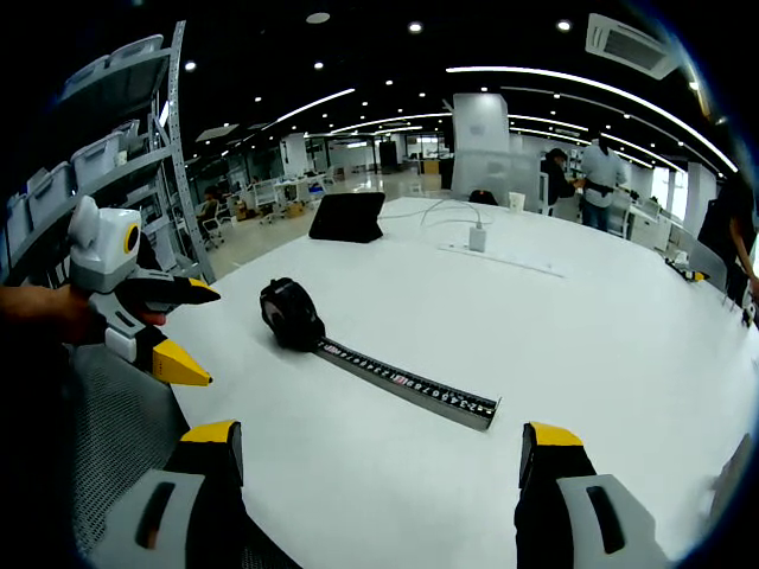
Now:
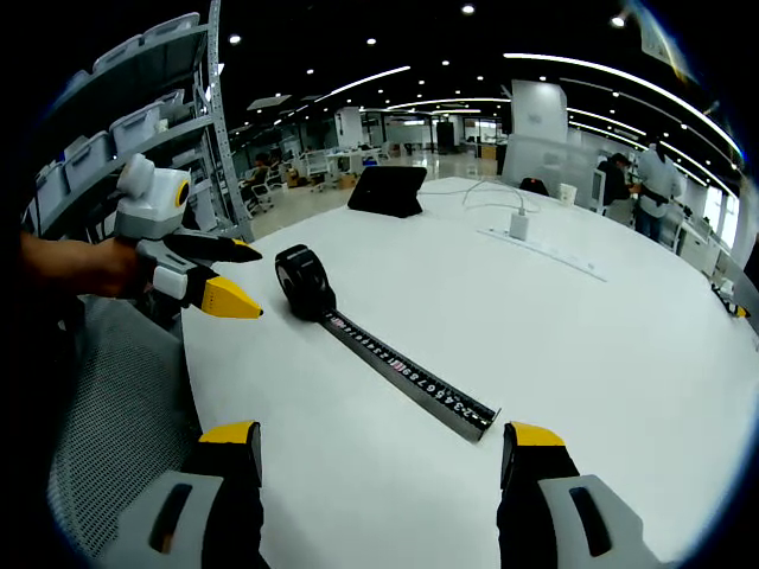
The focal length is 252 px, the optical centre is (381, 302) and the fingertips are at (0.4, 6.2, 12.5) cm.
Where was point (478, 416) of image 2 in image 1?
[482, 408]
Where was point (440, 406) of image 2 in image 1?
[447, 406]
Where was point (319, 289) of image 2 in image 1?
[310, 321]
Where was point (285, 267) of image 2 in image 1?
[273, 301]
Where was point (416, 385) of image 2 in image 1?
[422, 393]
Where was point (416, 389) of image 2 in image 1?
[422, 396]
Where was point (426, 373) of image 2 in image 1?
[428, 382]
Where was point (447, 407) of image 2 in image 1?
[454, 406]
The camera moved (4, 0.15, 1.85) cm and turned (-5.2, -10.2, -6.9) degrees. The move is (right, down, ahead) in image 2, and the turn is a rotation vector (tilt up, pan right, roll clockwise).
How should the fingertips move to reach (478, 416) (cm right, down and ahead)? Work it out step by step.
In image 1: (482, 408)
Lens distortion: significant, but it mostly cancels in the depth
Without the rotation = (482, 408) rotated by (5.2, 10.2, 6.9) degrees = (520, 404)
Parallax in x = 520 - 478 = 42 px
Pixels from centre = 520 - 381 = 139 px
Depth = (focal length * move right - pixels from centre * move ahead) / parallax = (252 * 4 - 139 * 1.85) / 42 = (1008 - 257.15) / 42 = 750.85 / 42 = 17.9 cm
Right of the camera: about 7.8 cm
Down from the camera: about 9.3 cm
From the fingertips = (right, down, depth) - fingertips = (7.8, 9.3, 17.9) - (0.4, 6.2, 12.5) = (7.4, 3.1, 5.4) cm
Between the fingers? no
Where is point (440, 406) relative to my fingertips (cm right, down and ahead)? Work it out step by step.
In image 1: (447, 406)
Lens distortion: small
Without the rotation = (447, 406) rotated by (5.2, 10.2, 6.9) degrees = (482, 395)
Parallax in x = 482 - 440 = 42 px
Pixels from centre = 482 - 381 = 101 px
Depth = (focal length * move right - pixels from centre * move ahead) / parallax = (252 * 4 - 101 * 1.85) / 42 = (1008 - 186.85) / 42 = 821.15 / 42 = 19.6 cm
Right of the camera: about 5.0 cm
Down from the camera: about 8.7 cm
From the fingertips = (right, down, depth) - fingertips = (5.0, 8.7, 19.6) - (0.4, 6.2, 12.5) = (4.6, 2.5, 7.1) cm
Between the fingers? no
